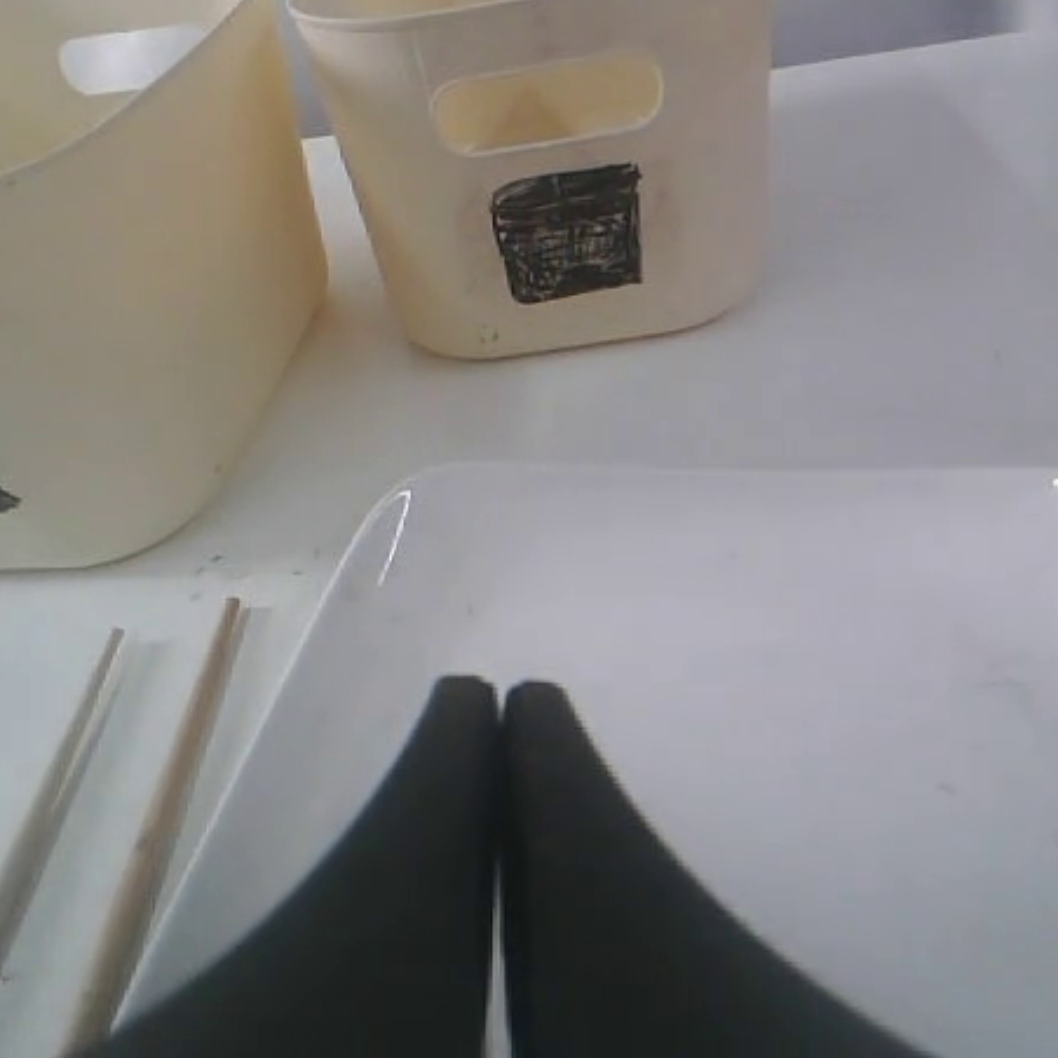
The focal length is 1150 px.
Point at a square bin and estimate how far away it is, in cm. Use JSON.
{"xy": [573, 144], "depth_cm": 40.3}
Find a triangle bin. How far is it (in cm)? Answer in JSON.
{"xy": [57, 334], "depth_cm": 35.6}
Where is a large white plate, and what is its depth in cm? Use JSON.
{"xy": [805, 636], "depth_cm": 32.6}
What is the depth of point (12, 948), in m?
0.30
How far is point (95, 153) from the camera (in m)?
0.35
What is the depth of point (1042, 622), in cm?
31.4
